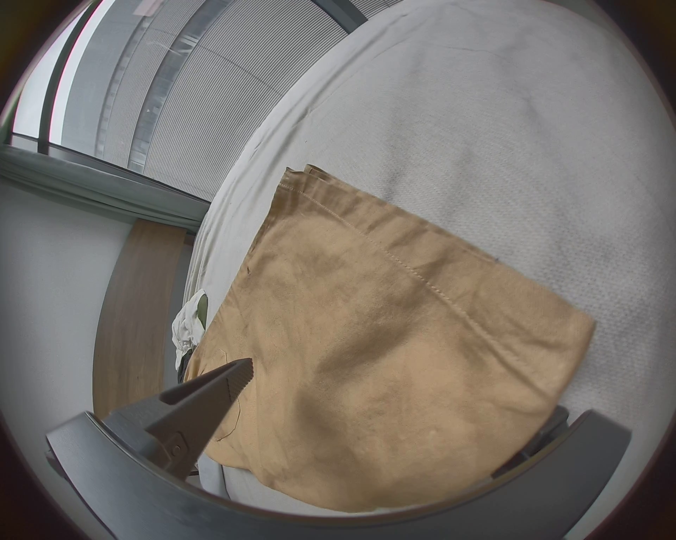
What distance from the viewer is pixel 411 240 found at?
0.087m

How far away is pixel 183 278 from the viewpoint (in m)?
0.941

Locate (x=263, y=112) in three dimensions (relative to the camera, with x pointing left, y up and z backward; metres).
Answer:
(0.393, 0.841, -0.740)

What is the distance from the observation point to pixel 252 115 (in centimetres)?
73.8

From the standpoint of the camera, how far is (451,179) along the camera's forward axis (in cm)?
8.8

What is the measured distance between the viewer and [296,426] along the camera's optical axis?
3.70 inches

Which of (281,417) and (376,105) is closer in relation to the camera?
(281,417)

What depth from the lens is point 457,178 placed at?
8.6 centimetres

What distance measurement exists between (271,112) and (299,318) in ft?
3.182

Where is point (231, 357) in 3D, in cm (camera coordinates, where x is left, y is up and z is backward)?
(14.2, -11.6, -20.9)

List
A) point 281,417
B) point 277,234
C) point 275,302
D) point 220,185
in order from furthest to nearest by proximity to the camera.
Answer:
point 220,185 → point 277,234 → point 275,302 → point 281,417

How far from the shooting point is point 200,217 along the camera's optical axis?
103.7 centimetres

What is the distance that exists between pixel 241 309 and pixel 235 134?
108.7 cm

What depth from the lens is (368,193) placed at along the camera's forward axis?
127mm

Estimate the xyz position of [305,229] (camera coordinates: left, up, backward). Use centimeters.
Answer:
(2.9, 3.8, -16.3)

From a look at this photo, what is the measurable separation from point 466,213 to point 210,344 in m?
0.360

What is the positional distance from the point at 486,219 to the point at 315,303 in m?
0.113

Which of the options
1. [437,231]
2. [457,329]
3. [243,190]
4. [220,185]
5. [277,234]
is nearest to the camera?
[457,329]

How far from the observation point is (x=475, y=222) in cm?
7.7

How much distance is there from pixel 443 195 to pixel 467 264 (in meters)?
0.048

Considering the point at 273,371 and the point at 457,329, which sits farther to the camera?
the point at 273,371

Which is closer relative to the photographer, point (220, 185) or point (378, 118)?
point (378, 118)

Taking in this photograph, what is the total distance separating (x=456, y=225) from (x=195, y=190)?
142.7cm
